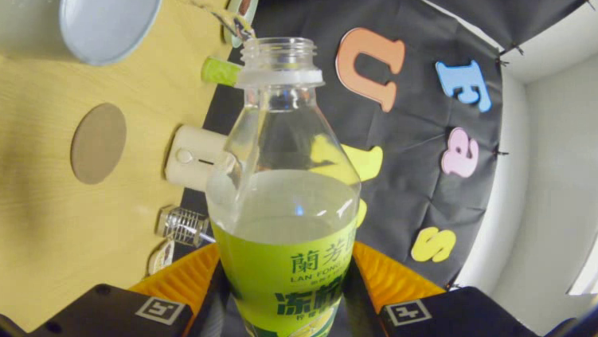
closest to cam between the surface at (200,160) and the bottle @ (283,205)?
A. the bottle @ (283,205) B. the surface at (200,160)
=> A
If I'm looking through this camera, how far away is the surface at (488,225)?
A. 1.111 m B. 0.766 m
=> A
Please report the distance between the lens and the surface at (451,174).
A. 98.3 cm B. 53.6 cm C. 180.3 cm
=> A
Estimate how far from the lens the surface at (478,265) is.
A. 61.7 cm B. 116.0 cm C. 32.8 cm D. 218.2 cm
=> B
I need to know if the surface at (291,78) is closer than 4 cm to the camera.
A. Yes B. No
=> B
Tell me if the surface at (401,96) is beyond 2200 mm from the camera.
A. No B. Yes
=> A
